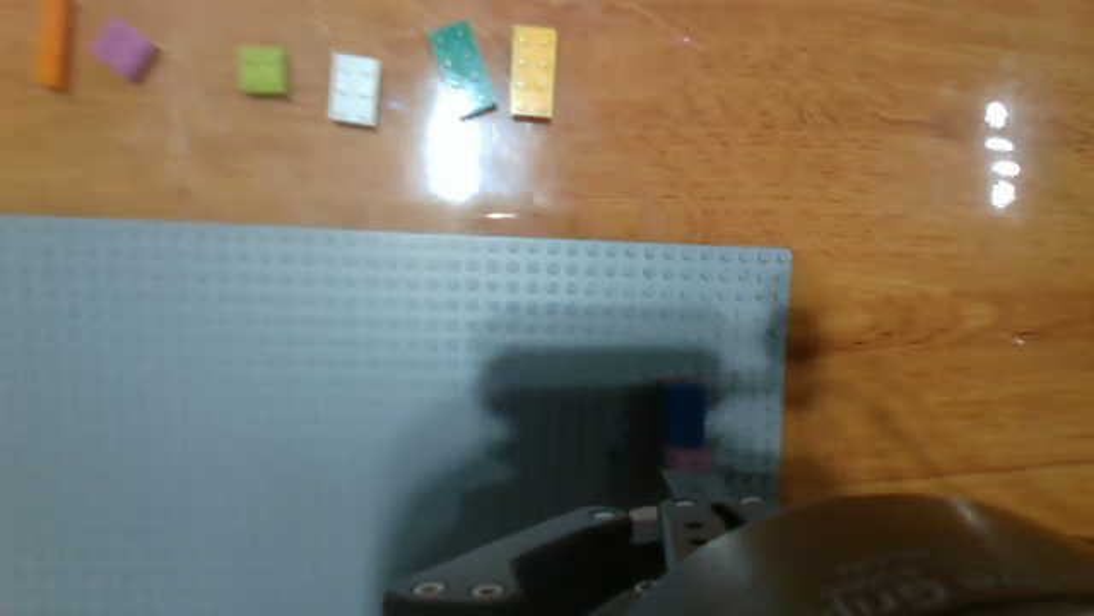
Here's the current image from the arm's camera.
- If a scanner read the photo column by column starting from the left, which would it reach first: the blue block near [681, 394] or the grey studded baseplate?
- the grey studded baseplate
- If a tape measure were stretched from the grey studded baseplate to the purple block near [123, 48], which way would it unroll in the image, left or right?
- left
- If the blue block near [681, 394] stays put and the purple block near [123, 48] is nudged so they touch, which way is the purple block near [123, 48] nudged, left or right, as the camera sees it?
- right
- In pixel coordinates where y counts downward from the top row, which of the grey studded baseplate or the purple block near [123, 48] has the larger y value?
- the grey studded baseplate
